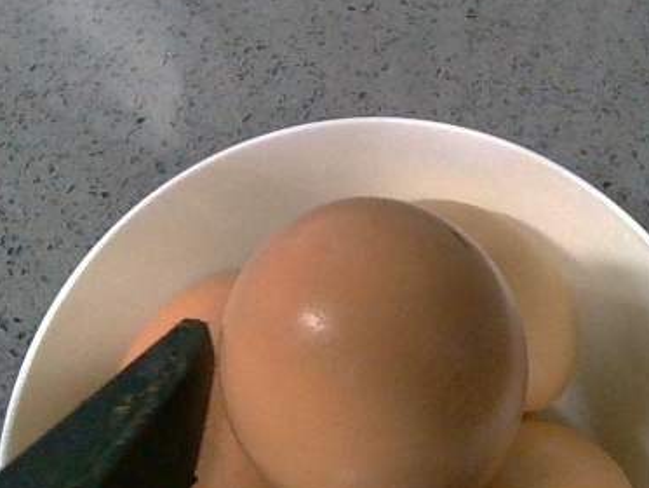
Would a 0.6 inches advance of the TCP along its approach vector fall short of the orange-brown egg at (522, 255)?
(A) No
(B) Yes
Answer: (B)
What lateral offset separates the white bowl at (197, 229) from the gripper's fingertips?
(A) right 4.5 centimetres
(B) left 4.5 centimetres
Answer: (B)
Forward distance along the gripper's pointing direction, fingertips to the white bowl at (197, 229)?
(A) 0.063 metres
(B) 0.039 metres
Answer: (B)
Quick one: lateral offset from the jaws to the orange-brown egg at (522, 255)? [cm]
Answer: right 1.8 centimetres
